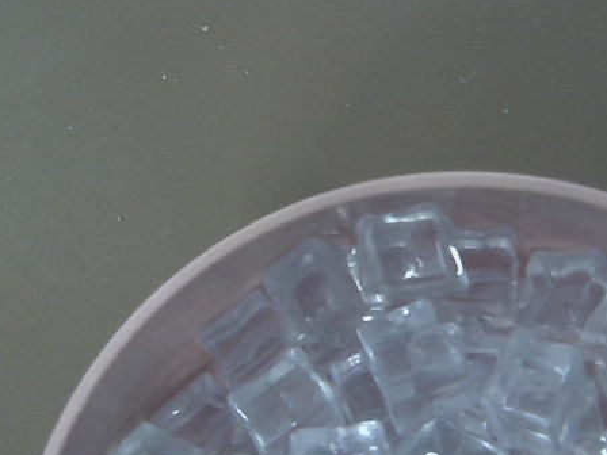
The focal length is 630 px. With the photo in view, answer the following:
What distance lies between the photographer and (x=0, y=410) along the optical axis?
0.846ft

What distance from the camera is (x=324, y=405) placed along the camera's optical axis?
16.7 centimetres

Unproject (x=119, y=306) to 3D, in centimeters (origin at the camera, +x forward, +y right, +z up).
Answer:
(25.1, -7.1, -3.0)

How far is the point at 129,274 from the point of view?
25.1cm

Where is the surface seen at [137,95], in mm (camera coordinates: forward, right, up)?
(253, -66, 53)

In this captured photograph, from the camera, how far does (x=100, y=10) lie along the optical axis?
0.26 metres

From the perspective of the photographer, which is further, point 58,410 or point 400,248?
point 58,410

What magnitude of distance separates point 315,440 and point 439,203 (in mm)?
71

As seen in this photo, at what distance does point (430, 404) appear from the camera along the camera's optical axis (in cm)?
16.2

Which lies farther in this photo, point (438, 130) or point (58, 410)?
point (58, 410)

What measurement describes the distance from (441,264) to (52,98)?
180 mm

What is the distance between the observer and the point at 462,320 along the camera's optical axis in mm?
165

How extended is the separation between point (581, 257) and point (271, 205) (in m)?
0.12

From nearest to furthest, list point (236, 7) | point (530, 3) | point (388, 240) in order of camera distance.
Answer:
point (388, 240)
point (530, 3)
point (236, 7)

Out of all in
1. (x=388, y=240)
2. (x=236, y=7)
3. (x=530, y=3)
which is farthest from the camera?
(x=236, y=7)

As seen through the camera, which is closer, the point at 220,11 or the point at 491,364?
the point at 491,364

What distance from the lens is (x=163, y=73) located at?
251 millimetres

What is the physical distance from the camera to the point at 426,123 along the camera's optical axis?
23.2cm

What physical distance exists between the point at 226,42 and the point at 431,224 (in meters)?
0.13

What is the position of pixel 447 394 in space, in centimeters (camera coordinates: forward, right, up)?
(16.1, 3.7, -4.3)

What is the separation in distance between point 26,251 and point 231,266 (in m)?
0.14

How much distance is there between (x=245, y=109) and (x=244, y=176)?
0.087ft

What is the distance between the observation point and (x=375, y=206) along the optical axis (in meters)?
0.14
